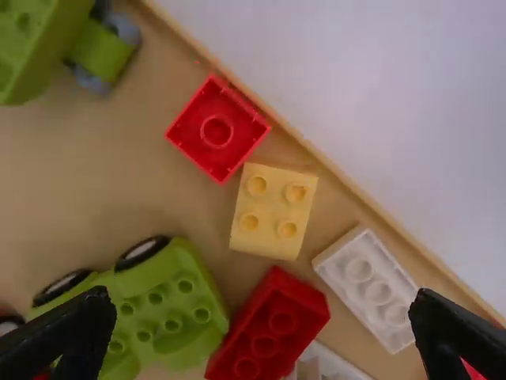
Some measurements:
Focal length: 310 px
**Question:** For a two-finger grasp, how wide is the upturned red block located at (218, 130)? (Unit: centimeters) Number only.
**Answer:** 3.1

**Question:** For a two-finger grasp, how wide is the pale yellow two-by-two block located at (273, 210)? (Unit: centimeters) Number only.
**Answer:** 3.2

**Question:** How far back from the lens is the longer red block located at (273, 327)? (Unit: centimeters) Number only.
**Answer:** 14.5

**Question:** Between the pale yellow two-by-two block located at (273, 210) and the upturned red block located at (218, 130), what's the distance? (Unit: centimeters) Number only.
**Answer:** 4.1

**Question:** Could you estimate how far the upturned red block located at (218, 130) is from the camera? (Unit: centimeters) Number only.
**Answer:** 12.5

